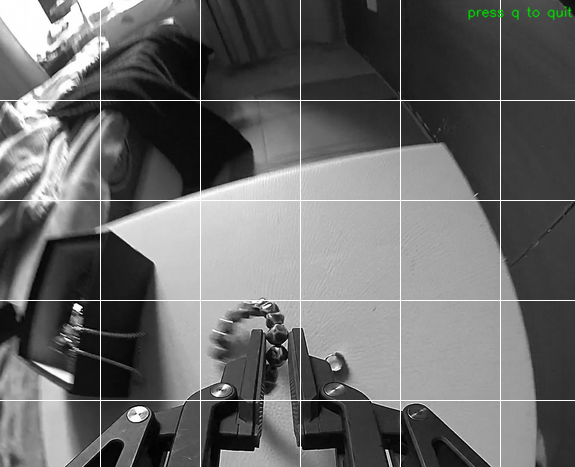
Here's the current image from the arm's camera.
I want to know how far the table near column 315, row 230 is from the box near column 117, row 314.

approx. 15.3 centimeters

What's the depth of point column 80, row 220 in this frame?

approx. 31.9 centimeters

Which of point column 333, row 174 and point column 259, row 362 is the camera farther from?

point column 333, row 174

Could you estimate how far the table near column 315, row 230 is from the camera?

approx. 18.9 centimeters

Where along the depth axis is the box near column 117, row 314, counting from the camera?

approx. 15.8 centimeters

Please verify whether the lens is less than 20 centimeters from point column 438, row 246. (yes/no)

yes

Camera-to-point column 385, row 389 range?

approx. 12.9 centimeters

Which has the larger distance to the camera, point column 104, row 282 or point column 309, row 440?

point column 104, row 282

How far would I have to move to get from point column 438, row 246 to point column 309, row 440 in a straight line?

approx. 15.0 centimeters

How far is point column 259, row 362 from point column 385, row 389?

approx. 8.7 centimeters

